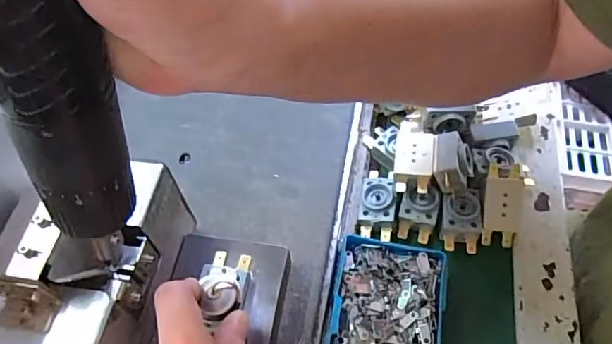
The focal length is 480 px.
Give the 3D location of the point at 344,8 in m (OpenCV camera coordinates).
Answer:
(0.014, -0.061, 0.180)

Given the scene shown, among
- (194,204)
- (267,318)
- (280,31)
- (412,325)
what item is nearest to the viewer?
(280,31)

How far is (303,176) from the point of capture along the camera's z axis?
350 millimetres

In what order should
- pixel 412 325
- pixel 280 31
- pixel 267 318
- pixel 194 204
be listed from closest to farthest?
1. pixel 280 31
2. pixel 267 318
3. pixel 412 325
4. pixel 194 204

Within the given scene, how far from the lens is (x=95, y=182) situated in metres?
0.172

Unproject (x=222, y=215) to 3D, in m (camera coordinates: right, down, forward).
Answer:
(-0.058, 0.030, 0.335)

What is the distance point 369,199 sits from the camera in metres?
0.356

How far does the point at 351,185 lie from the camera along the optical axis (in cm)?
37.8

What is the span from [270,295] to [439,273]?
0.115 m

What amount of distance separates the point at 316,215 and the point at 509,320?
0.478ft

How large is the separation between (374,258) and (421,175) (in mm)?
68

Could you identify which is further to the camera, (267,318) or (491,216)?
(491,216)

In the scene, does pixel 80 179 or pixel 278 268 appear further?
pixel 278 268

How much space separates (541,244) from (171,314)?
26.5 centimetres

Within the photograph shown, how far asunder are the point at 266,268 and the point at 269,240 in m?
0.039

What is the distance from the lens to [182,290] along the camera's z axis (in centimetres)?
22.8

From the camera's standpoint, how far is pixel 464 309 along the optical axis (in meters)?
0.326

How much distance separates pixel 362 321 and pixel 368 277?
2.9cm

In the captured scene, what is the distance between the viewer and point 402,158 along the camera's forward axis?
0.350 metres

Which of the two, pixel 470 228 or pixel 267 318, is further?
pixel 470 228

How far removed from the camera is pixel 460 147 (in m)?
0.347

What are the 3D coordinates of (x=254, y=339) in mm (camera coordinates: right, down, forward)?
(-28, 92, 265)

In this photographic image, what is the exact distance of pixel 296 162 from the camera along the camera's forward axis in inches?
13.95
